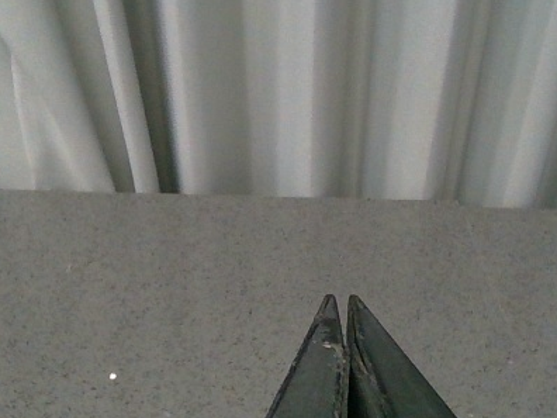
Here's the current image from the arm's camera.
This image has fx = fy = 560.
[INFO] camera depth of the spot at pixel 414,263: 56 cm
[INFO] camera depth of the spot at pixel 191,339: 47 cm
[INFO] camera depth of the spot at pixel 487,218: 63 cm
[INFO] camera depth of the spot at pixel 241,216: 63 cm
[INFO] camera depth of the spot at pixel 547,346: 47 cm
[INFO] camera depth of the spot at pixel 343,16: 58 cm
